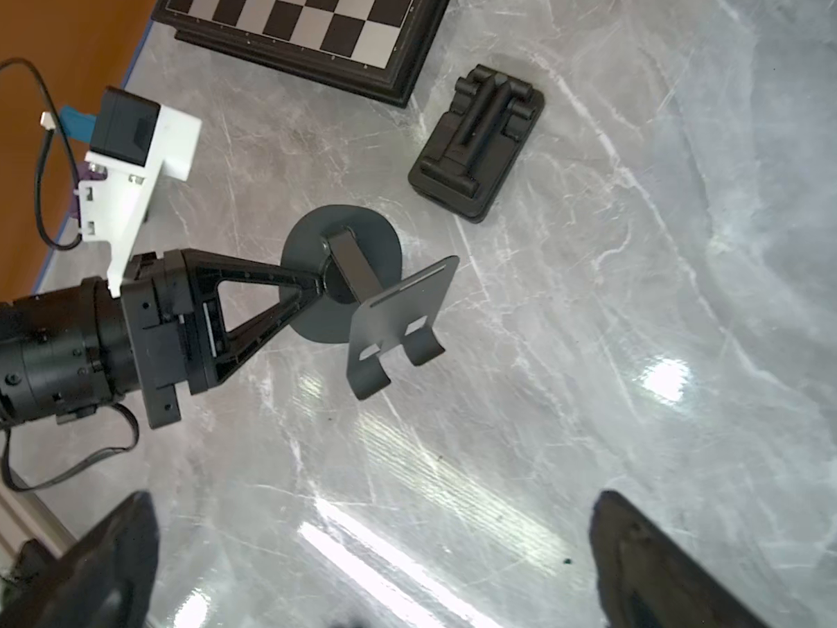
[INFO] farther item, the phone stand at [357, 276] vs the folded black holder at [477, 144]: The folded black holder.
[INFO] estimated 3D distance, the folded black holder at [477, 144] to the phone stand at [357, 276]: 16.7 cm.
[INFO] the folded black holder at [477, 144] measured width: 7.2 cm.
